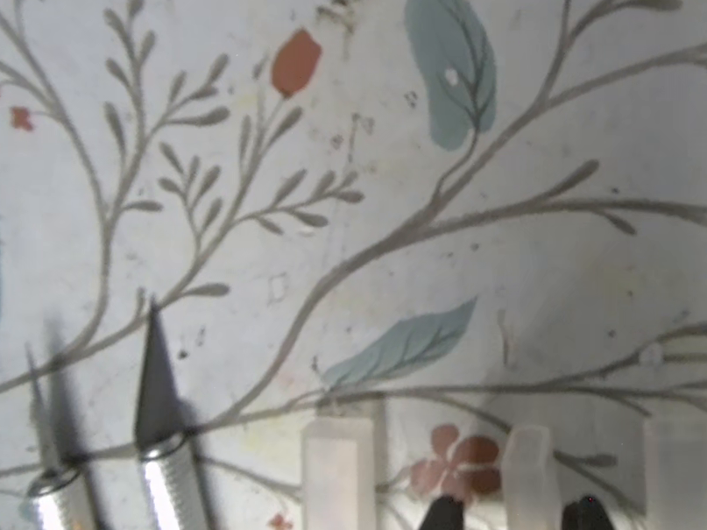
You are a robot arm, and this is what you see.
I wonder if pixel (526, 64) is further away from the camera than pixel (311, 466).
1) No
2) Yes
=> 1
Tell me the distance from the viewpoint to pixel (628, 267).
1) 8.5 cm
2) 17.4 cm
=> 1
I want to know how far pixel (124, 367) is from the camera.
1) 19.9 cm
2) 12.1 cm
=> 2
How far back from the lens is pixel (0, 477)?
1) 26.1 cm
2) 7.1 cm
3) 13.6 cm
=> 3
